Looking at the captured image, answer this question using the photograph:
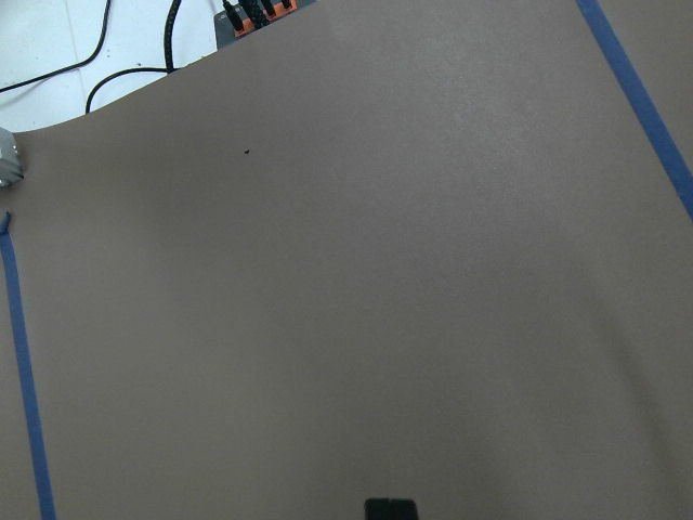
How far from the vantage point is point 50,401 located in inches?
12.39

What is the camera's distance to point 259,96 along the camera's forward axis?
32.3 centimetres

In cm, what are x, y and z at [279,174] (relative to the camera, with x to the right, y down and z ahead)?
(-4.2, -5.1, 30.8)

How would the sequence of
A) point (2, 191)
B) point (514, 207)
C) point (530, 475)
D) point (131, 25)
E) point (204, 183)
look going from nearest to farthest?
point (530, 475) < point (514, 207) < point (204, 183) < point (2, 191) < point (131, 25)

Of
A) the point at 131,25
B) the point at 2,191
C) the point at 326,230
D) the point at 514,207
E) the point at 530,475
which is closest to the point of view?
the point at 530,475

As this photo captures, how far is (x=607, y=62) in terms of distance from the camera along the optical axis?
0.900 ft

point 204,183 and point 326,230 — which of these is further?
point 204,183

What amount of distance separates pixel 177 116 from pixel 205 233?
86 mm

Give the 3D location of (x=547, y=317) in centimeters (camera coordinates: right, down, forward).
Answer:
(10.2, 3.0, 25.6)

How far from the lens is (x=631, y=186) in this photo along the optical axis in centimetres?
25.9

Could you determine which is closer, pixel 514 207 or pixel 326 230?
pixel 514 207

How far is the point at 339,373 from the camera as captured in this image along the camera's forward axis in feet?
0.90

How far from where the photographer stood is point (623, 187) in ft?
0.85

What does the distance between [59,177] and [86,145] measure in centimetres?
2.9

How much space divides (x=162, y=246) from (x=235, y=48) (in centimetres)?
14.0

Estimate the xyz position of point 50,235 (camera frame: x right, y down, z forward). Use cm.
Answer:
(-20.2, -1.5, 34.0)

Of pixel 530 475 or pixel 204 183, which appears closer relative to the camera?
pixel 530 475

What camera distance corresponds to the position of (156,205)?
32.5cm

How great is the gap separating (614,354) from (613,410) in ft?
0.09

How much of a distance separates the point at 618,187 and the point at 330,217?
0.15m

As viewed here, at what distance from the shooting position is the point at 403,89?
0.30 metres

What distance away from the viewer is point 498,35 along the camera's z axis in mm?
292

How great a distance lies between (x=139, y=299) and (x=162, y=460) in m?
0.10
